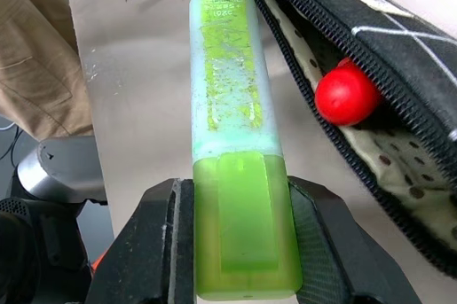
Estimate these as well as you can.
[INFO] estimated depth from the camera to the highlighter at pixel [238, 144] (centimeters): 9.5
